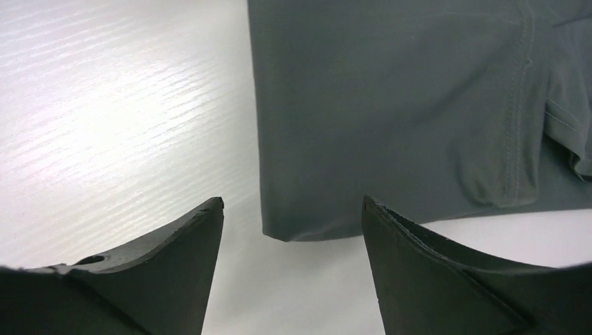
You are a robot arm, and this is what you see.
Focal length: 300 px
- the spot at (112, 151) range from camera: 174 millimeters.
- estimated depth of the spot at (437, 315): 70 millimeters.
- the spot at (308, 107) camera distance: 186 millimeters.
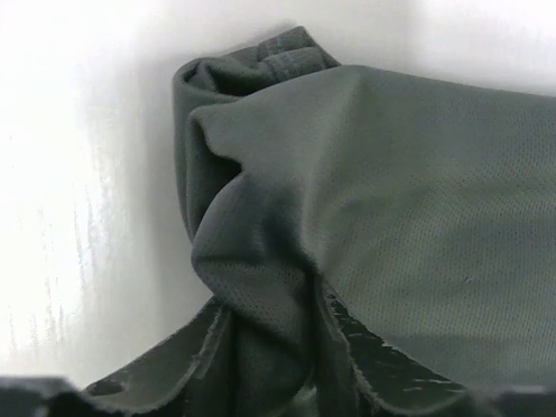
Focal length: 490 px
- the spot at (116, 207) range from camera: 134 millimeters.
- estimated depth of the spot at (513, 117): 155 millimeters.
- the spot at (184, 390) camera distance: 68 millimeters.
